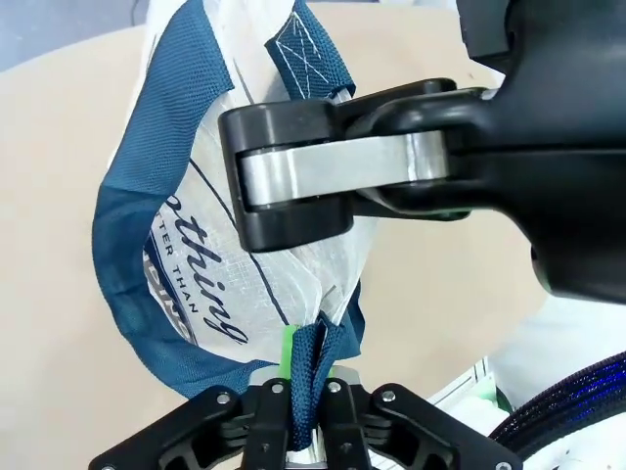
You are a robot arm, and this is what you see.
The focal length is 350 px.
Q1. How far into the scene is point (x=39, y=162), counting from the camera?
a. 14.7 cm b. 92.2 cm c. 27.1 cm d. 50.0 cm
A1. c. 27.1 cm

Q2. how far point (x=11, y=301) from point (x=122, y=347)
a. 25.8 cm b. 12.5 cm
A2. b. 12.5 cm

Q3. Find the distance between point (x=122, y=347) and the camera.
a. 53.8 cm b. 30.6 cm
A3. b. 30.6 cm

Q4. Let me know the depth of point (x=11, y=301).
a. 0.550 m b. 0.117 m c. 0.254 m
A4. c. 0.254 m

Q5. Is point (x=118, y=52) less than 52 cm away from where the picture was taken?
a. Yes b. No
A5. a. Yes

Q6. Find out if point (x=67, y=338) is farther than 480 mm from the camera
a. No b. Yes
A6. a. No

